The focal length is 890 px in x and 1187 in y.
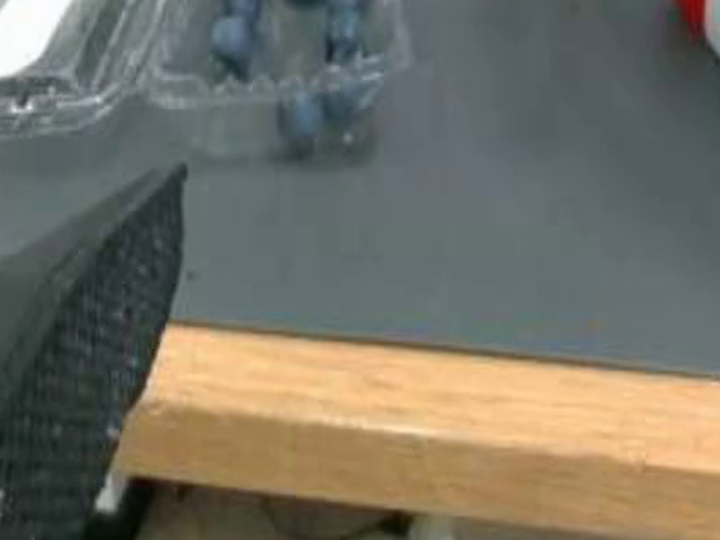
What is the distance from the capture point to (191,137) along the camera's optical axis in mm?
367

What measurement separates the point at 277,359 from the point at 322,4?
0.24 metres

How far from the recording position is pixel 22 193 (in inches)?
13.22

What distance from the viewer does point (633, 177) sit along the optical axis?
0.34 metres

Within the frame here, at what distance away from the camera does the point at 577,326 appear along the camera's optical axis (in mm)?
276

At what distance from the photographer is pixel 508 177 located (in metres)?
0.34

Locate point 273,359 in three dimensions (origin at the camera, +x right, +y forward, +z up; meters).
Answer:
(-0.024, 0.268, -0.019)

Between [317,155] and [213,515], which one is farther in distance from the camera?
[213,515]

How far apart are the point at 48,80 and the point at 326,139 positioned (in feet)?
0.37

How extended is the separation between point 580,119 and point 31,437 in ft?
1.07

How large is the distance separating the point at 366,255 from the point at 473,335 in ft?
0.17

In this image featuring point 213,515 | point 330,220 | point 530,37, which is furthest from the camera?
point 213,515

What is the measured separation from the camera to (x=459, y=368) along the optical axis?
0.26 m

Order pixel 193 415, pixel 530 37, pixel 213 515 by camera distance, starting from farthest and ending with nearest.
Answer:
pixel 213 515 > pixel 530 37 > pixel 193 415

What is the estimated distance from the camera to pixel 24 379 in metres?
0.09

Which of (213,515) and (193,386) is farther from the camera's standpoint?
(213,515)

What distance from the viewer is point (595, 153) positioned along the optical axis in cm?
36.0

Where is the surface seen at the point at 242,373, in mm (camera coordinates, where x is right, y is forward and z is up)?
(-32, 263, -22)

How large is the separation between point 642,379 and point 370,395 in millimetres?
81

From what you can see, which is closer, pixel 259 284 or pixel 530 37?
pixel 259 284

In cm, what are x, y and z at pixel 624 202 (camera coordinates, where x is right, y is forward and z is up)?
(10.3, 33.0, 1.9)

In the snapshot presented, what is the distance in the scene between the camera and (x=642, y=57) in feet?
1.44

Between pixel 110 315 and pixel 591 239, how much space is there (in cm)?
23.7
